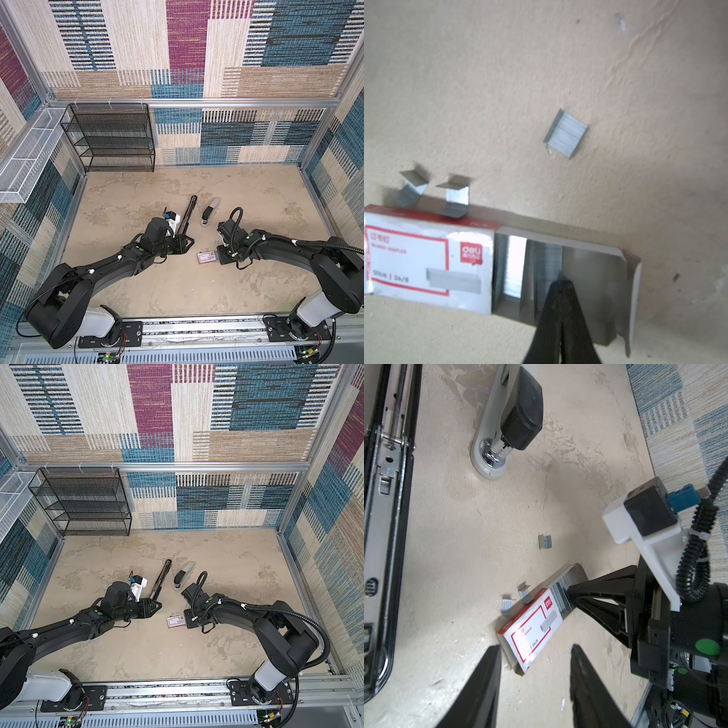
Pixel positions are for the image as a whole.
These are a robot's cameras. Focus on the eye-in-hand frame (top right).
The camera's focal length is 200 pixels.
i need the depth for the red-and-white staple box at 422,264 3.9 inches
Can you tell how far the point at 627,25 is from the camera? 2.9 inches
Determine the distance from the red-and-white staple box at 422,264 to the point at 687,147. 4.9 inches
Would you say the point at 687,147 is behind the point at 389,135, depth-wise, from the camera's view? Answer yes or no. no
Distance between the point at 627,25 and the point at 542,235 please 3.4 inches
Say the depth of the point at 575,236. 3.7 inches
